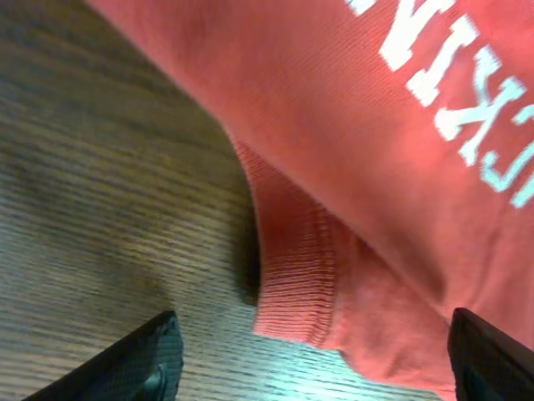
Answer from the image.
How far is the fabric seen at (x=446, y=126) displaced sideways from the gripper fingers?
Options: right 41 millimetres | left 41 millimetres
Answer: right 41 millimetres
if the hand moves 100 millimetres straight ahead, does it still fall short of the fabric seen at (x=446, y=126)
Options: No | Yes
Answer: No
